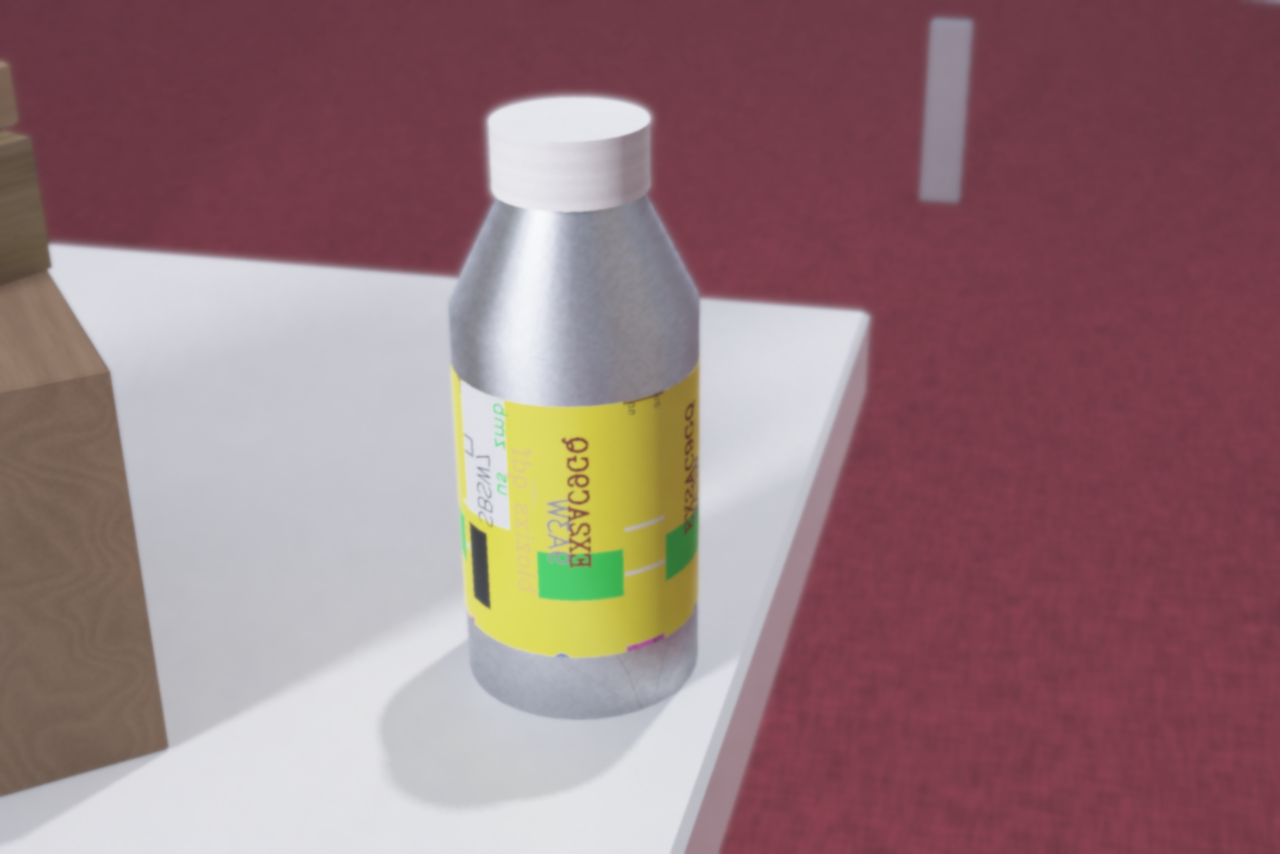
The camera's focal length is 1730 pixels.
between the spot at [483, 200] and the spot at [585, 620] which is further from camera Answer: It's the spot at [483, 200].
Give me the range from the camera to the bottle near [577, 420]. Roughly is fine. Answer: About 32 cm from the camera.
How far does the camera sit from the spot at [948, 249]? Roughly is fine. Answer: 283 cm from the camera.
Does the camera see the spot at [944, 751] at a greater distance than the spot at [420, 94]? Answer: no
